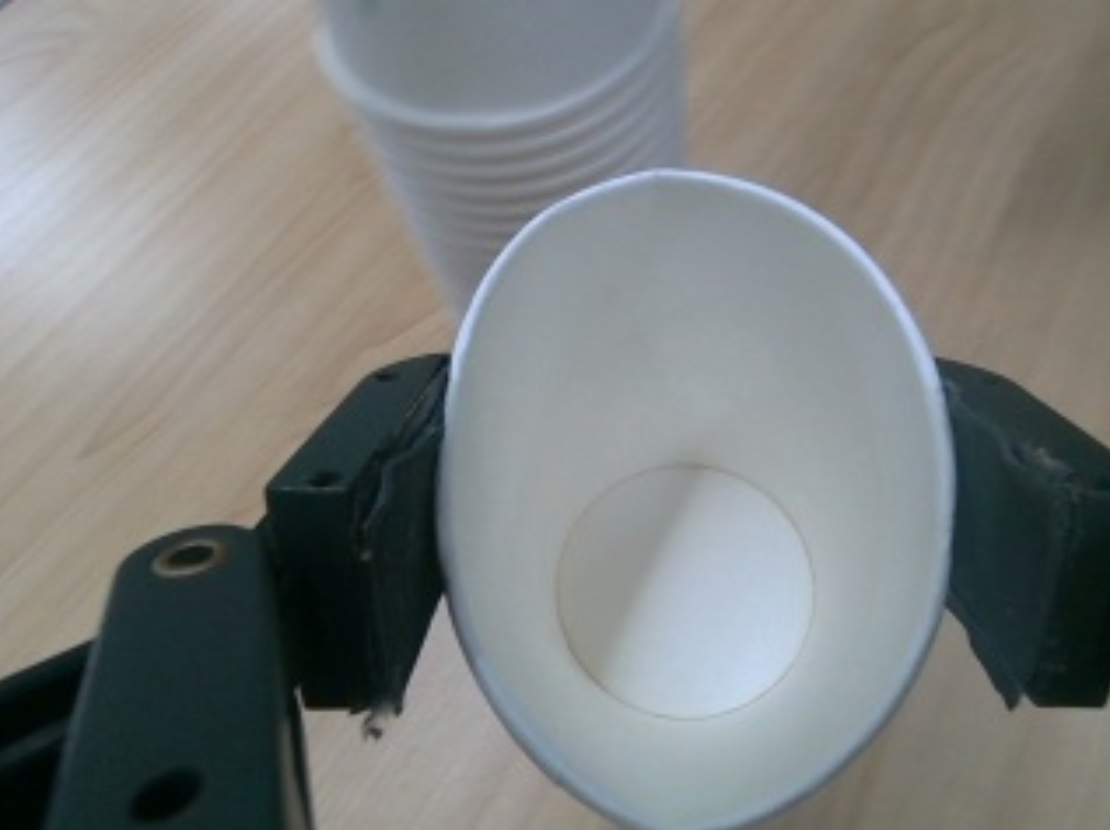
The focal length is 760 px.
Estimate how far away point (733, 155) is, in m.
0.26
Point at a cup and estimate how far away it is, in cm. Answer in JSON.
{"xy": [698, 579], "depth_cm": 12.4}
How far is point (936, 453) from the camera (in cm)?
9.2
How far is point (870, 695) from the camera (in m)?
0.08
